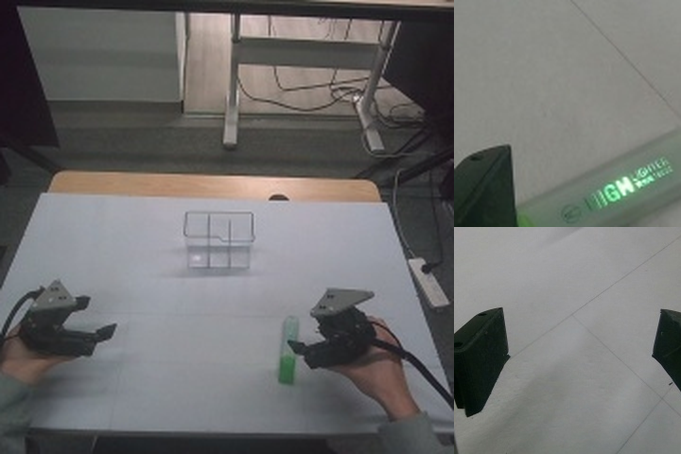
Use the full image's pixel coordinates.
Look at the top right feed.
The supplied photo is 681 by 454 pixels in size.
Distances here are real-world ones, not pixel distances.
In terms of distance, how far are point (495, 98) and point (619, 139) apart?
0.189ft

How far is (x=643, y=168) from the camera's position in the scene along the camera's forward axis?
151mm

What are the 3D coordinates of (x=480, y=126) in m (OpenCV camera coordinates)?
(-0.037, 0.006, 0.177)

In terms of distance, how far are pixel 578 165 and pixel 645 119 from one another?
3.7 centimetres

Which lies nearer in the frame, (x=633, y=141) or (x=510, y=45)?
(x=633, y=141)

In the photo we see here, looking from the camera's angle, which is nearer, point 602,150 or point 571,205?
point 571,205

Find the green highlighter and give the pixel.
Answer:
(622, 193)

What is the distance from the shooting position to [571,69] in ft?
0.625

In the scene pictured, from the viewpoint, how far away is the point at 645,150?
15.5 centimetres

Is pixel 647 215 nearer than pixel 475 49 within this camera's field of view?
Yes

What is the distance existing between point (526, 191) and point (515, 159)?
15 millimetres

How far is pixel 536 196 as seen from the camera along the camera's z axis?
0.532 ft

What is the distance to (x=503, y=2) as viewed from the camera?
209 millimetres

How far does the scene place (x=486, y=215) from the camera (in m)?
0.082

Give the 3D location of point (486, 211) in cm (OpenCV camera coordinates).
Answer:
(-1.6, 2.0, 8.2)

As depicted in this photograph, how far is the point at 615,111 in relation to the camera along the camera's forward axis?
18.0cm

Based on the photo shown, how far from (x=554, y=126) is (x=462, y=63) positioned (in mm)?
53

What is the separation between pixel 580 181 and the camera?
150 millimetres
